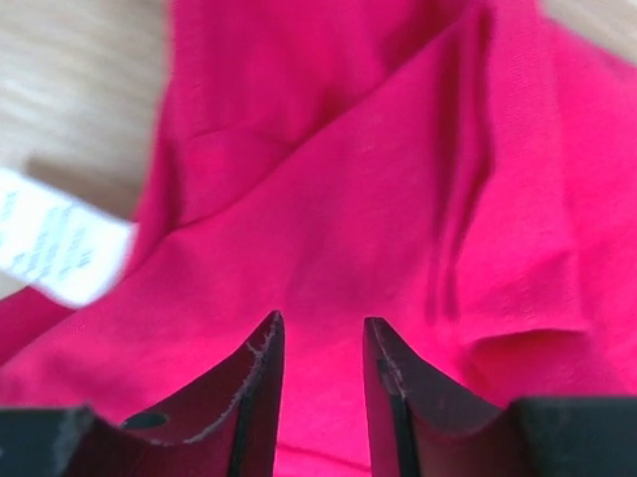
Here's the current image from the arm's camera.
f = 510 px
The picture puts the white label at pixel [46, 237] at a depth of 0.134 meters.
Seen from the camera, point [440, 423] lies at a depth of 0.071 meters.
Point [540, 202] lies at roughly 0.142 meters from the camera.
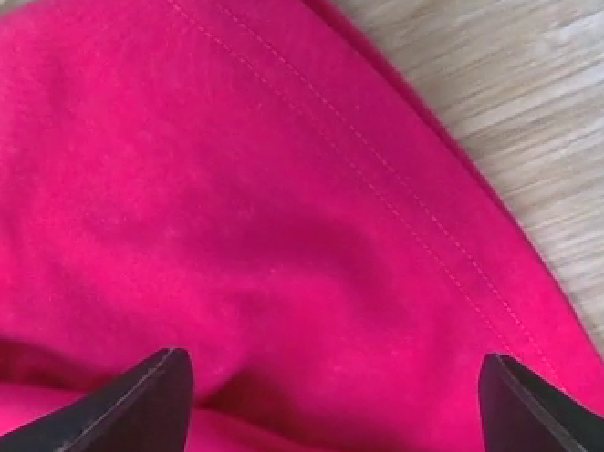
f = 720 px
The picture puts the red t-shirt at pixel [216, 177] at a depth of 0.185 meters.
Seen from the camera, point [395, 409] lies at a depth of 0.198 meters.
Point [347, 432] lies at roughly 0.203 meters from the camera.
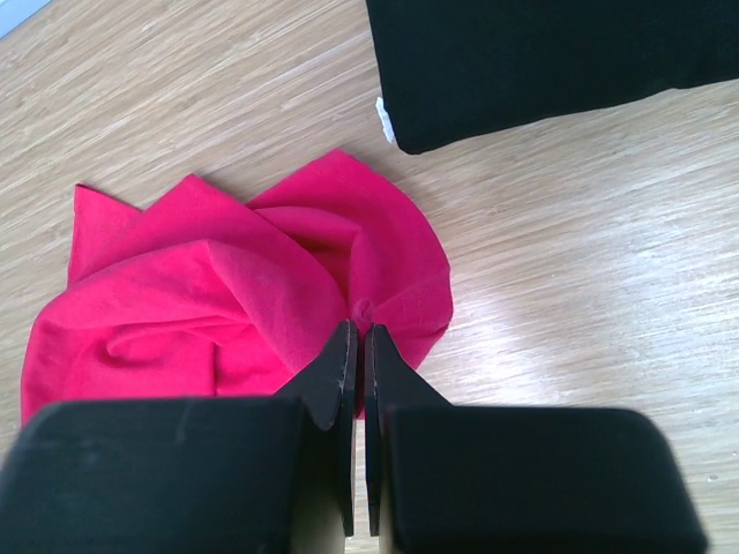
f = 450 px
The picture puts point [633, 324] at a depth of 0.262 meters.
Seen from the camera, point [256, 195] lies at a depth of 0.324 meters.
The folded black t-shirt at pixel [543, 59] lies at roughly 0.217 meters from the camera.
